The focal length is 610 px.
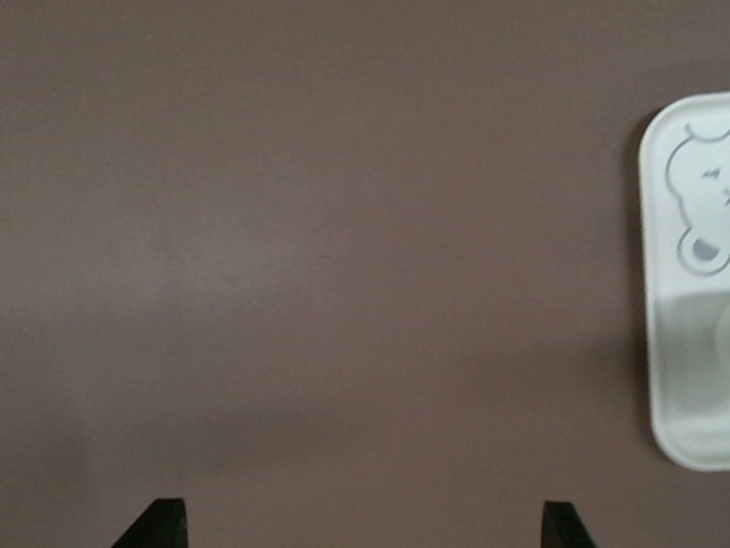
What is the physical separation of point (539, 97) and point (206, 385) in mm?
283

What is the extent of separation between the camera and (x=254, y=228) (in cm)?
39.9

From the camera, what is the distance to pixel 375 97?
15.01 inches

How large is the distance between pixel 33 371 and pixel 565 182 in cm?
38.1

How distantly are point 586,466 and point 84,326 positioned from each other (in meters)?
0.347

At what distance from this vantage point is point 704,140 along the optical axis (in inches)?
13.63

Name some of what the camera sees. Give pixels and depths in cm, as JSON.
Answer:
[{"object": "tray", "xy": [657, 393], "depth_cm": 35.3}]

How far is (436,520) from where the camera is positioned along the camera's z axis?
1.272 ft

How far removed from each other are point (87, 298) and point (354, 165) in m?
0.204

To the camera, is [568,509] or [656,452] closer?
[568,509]

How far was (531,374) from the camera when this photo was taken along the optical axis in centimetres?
37.3

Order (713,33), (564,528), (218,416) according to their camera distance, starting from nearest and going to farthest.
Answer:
(564,528)
(713,33)
(218,416)

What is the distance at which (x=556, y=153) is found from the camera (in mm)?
364

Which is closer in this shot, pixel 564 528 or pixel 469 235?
pixel 564 528

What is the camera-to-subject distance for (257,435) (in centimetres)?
40.6

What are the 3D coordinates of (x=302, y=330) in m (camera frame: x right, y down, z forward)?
(-0.040, 0.038, 0.397)

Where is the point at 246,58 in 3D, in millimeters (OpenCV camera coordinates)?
(-74, -136, 394)

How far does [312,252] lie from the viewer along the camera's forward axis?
39.3 centimetres
